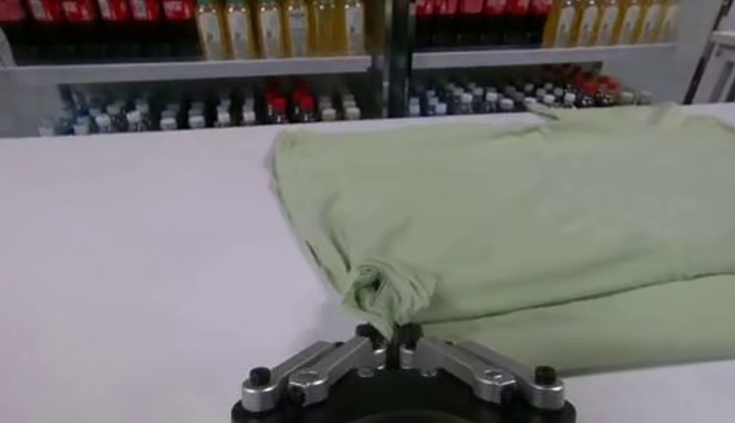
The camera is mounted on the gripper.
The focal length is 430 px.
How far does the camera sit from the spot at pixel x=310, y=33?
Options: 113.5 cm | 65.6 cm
113.5 cm
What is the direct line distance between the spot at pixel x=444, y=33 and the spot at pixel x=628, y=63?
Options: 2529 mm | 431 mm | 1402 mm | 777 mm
777 mm
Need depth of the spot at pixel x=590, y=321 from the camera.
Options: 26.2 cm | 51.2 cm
26.2 cm
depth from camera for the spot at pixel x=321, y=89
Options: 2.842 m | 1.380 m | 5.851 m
1.380 m
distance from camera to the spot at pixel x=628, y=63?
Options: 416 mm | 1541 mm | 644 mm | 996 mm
1541 mm
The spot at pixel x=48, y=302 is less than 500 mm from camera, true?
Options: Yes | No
Yes
